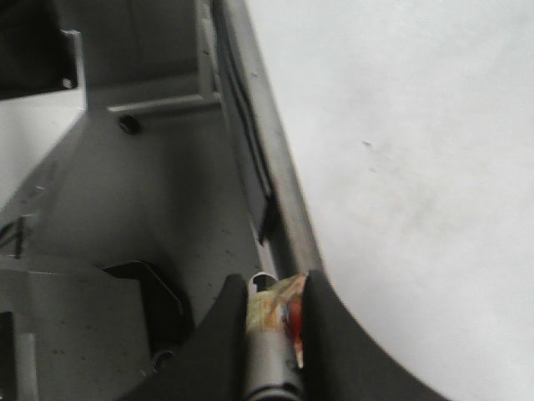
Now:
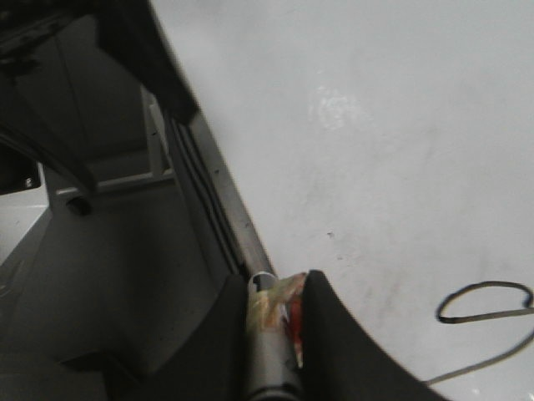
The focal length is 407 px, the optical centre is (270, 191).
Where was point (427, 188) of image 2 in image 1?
[488, 90]
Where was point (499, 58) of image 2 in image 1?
out of view
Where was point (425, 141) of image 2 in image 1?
[493, 33]
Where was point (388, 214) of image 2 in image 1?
[436, 121]
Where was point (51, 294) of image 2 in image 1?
[104, 206]
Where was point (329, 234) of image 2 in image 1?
[365, 143]
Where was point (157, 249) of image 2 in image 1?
[202, 172]
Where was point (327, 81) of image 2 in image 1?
out of view
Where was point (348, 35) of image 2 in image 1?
out of view
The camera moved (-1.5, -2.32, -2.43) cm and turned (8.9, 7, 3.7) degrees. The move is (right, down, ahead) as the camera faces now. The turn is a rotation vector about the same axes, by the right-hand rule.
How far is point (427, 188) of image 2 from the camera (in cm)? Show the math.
Match in image 1: (488, 90)
Lens distortion: small
With the camera's turn undone = (488, 90) rotated by (-8.9, -7, -3.7) degrees = (418, 148)
Shift in y = 148 - 188 = -40 px
Pixels from centre = 148 - 191 = -43 px
Depth = (focal length * move down - pixels from centre * move ahead) / shift = (407 * (-2.32) - (-43) * (-2.43)) / (-40) = (-944.24 - 104.49) / (-40) = -1048.73 / (-40) = 26.2 cm
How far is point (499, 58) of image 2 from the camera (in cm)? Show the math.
Match in image 1: out of view, so can't triangulate
Depth: about 25.7 cm
